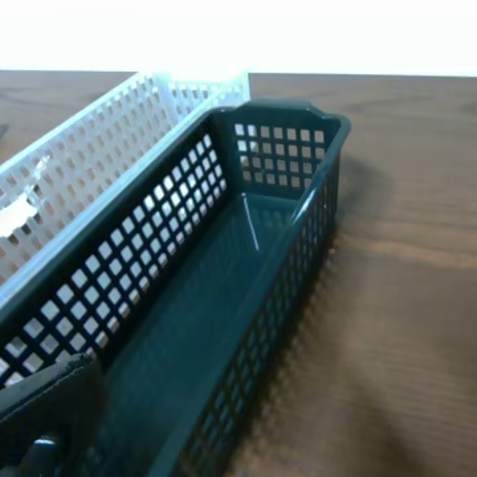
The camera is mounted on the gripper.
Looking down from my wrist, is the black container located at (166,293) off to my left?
yes

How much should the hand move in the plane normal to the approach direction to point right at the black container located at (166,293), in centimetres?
left by 10.5 centimetres and down by 10.4 centimetres

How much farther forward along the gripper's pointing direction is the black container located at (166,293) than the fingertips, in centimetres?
20.7 centimetres

